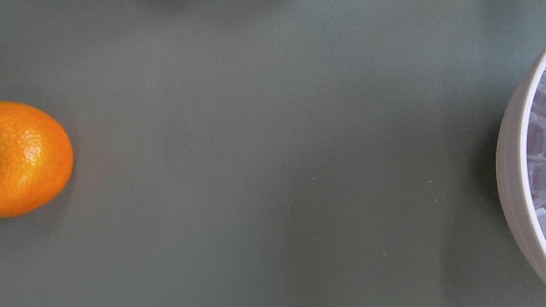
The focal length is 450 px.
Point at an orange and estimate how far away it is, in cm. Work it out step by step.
Position in the image: (17, 147)
Opposite edges: (19, 103), (19, 214)
Apparent size = 214 - 103 = 111 px
Physical size ≈ 6.8 cm
Distance from the camera = focal length * physical size / apparent size = 450 * 6.8 / 111 = 27.6 cm
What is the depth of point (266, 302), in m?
0.292
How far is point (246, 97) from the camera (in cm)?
31.5
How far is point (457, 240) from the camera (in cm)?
29.5
